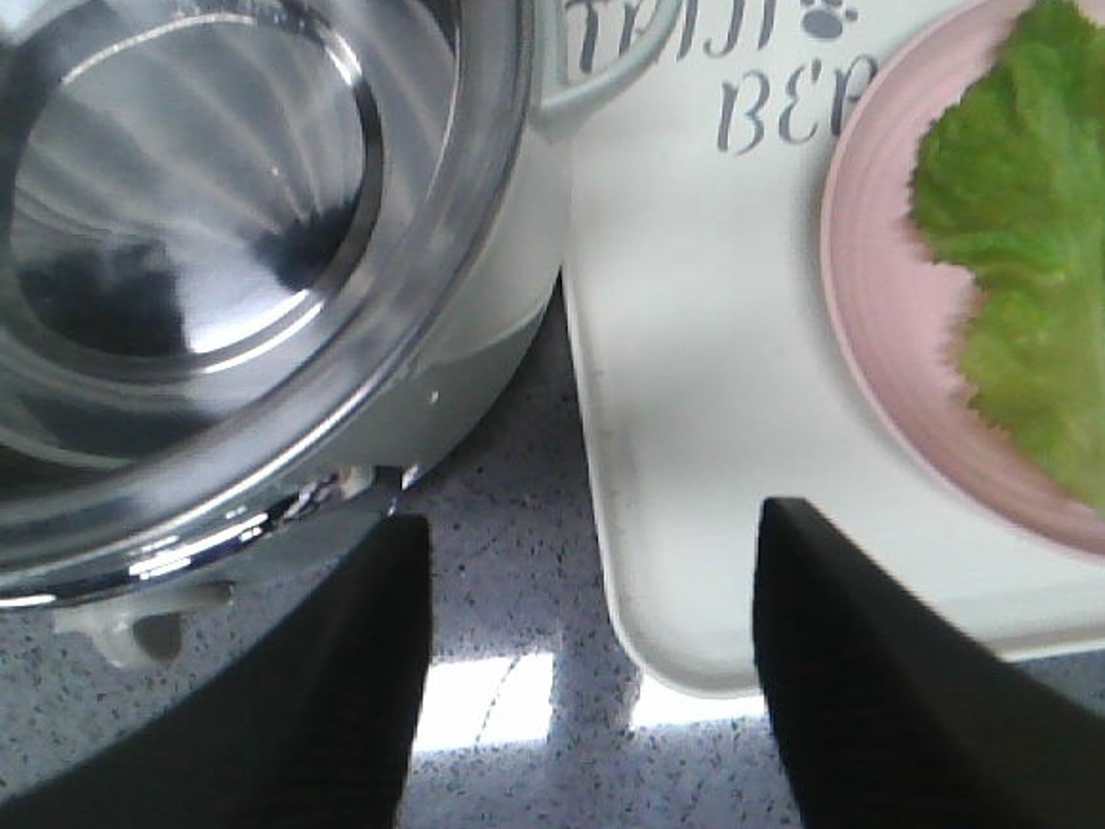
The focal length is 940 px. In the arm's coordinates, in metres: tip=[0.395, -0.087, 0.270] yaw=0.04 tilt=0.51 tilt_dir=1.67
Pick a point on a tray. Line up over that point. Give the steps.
Tray: pixel (721, 401)
Going straight down, the gripper lands at: (592, 496)
Error right in the image ≈ 0.043 m
Error up in the image ≈ 0.031 m
Image right, in the arm's axes = (cos(yaw), sin(yaw)) = (cos(0.04), sin(0.04)) = (0.999, 0.040)
Image up, in the arm's axes = (-sin(yaw), cos(yaw)) = (-0.040, 0.999)
Move = error right × image right + error up × image up = 0.043 × (0.999, 0.040) + 0.031 × (-0.040, 0.999) = (0.042, 0.033) m
Goal = tip + move = (0.395, -0.087) + (0.042, 0.033) = (0.437, -0.054) m
Length of the move = √(0.042² + 0.033²) = 0.053 m
Lined up to begin with (within 0.02 m)? 0.053 ≥ 0.02, so no
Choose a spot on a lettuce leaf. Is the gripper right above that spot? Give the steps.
Lettuce leaf: pixel (1064, 181)
Going straight down, the gripper lands at: (592, 496)
Error right in the image ≈ 0.150 m
Error up in the image ≈ 0.101 m
Image right, in the arm's axes = (cos(yaw), sin(yaw)) = (cos(0.04), sin(0.04)) = (0.999, 0.040)
Image up, in the arm's axes = (-sin(yaw), cos(yaw)) = (-0.040, 0.999)
Move = error right × image right + error up × image up = 0.150 × (0.999, 0.040) + 0.101 × (-0.040, 0.999) = (0.146, 0.107) m
Goal = tip + move = (0.395, -0.087) + (0.146, 0.107) = (0.541, 0.020) m
Length of the move = √(0.146² + 0.107²) = 0.181 m
Lined up (within 0.02 m)? 0.181 ≥ 0.02, so no
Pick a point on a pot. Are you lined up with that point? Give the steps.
Pot: pixel (286, 128)
Going straight down, the gripper lands at: (592, 496)
Error right in the image ≈ -0.100 m
Error up in the image ≈ 0.118 m
Image right, in the arm's axes = (cos(yaw), sin(yaw)) = (cos(0.04), sin(0.04)) = (0.999, 0.040)
Image up, in the arm's axes = (-sin(yaw), cos(yaw)) = (-0.040, 0.999)
Move = error right × image right + error up × image up = -0.100 × (0.999, 0.040) + 0.118 × (-0.040, 0.999) = (-0.105, 0.114) m
Goal = tip + move = (0.395, -0.087) + (-0.105, 0.114) = (0.290, 0.027) m
Length of the move = √((-0.105)² + 0.114²) = 0.155 m
Lined up (within 0.02 m)? 0.155 ≥ 0.02, so no
